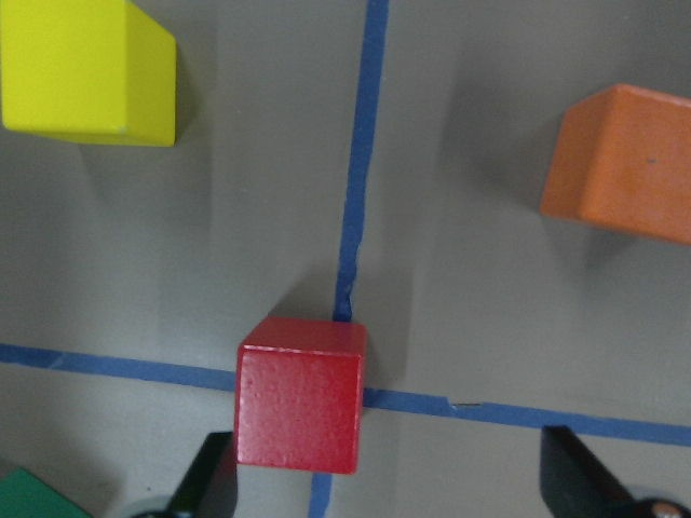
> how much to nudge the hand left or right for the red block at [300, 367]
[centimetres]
Something like 3.0cm to the left.
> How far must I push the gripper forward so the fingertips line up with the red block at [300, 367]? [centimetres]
3.4cm more.
